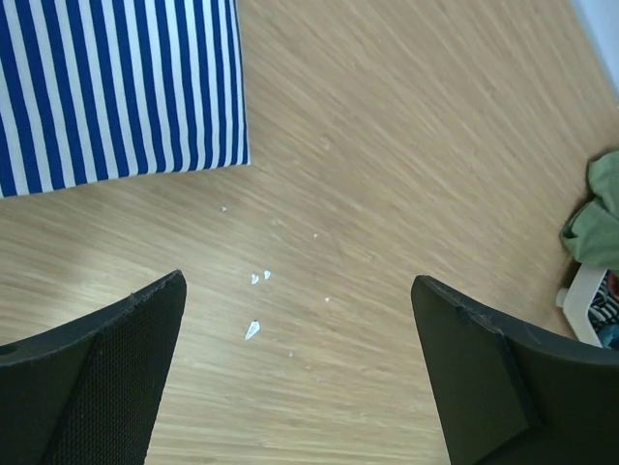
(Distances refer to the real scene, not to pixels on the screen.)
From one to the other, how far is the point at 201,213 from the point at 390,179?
17.4 centimetres

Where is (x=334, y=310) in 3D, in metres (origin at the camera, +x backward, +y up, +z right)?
(-0.338, -0.067, 0.021)

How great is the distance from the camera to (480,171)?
0.413m

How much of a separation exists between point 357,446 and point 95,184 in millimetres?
346

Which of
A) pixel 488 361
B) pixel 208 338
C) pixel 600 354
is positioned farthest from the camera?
pixel 208 338

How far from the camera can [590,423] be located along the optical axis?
6.1 centimetres

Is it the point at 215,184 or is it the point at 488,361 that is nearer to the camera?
the point at 488,361

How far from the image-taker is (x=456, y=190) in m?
0.397

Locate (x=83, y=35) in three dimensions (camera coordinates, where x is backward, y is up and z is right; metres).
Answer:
(-0.190, 0.101, -0.115)

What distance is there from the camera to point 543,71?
442mm

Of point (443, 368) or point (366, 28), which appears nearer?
point (443, 368)

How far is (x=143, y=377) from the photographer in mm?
108

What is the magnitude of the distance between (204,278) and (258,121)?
0.117 meters

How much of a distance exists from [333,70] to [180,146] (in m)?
0.141

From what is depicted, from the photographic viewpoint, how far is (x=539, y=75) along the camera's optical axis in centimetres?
43.9

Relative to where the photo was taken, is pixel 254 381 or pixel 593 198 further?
pixel 593 198

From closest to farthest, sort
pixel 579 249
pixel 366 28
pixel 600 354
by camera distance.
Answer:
1. pixel 600 354
2. pixel 366 28
3. pixel 579 249

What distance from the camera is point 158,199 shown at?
24.2 cm

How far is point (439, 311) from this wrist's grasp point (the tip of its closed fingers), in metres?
0.053

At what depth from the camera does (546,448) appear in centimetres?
7.2

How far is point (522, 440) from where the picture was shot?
77 mm

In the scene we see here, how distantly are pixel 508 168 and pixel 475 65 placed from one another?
0.129 m

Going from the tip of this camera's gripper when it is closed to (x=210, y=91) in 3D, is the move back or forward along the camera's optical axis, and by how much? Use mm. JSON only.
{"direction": "forward", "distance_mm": 74}

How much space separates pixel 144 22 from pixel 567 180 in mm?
548

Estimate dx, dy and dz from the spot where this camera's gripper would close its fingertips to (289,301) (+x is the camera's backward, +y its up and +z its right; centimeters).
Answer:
(-16.1, -3.6, -1.4)

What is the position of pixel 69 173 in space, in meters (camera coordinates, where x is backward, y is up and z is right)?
(-0.194, 0.031, -0.125)

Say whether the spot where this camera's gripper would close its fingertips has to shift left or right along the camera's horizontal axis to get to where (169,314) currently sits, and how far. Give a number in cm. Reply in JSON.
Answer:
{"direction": "left", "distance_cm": 4.5}
